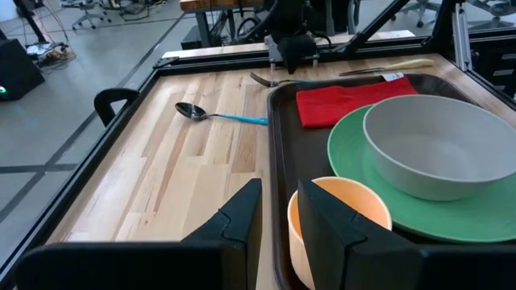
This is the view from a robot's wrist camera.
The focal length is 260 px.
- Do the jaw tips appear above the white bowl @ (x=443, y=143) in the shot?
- No.
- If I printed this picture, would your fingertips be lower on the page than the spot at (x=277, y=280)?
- No.
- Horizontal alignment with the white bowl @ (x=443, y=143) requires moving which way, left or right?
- Right, I think.
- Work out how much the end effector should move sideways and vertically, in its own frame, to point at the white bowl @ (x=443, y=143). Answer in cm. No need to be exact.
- It's 26 centimetres right and 7 centimetres down.
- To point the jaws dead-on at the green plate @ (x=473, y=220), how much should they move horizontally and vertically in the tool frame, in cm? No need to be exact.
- You'd move 24 centimetres right and 13 centimetres down.
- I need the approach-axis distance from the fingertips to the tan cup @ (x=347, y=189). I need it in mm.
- Looks like 131 millimetres.
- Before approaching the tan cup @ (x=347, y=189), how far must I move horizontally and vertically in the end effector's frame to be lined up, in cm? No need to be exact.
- Move 8 centimetres right and 7 centimetres down.
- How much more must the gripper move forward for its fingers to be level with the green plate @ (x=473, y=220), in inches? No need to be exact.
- About 6 inches along the axis.
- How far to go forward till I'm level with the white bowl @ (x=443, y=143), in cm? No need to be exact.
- Approx. 26 centimetres.
